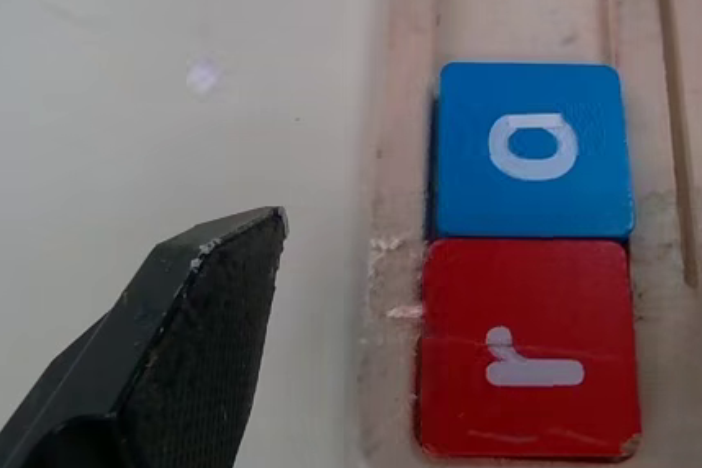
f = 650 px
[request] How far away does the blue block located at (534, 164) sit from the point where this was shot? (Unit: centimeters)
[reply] Somewhere near 10.2 cm.
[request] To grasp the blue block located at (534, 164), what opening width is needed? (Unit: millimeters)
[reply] I'd say 30 mm.
